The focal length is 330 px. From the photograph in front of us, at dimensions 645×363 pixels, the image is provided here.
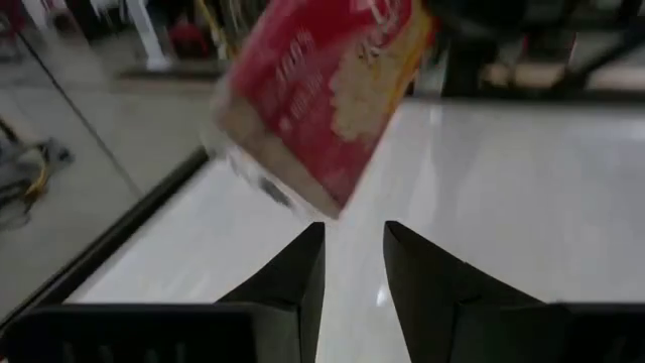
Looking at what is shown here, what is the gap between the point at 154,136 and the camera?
2.611 m

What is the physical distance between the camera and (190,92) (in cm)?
329.0

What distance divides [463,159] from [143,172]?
2.252 m

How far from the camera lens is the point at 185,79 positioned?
142.22 inches

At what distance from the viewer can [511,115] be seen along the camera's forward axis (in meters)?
0.534

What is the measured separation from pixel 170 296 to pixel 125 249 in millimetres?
107

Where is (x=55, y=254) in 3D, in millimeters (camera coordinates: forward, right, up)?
(1669, -1393, -360)

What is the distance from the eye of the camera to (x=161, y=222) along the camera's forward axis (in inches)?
16.25

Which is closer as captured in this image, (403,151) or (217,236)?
(217,236)

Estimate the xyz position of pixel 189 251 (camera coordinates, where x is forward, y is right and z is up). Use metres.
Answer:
(0.368, -0.153, -0.075)

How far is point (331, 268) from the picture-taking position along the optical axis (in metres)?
0.331

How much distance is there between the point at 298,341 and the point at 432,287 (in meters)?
0.029

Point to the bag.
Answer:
(323,101)

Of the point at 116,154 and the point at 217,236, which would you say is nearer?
the point at 217,236

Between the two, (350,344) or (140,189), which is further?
(140,189)

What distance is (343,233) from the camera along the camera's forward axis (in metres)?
0.367

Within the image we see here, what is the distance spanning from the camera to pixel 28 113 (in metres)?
3.288

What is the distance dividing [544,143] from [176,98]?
337.3 cm
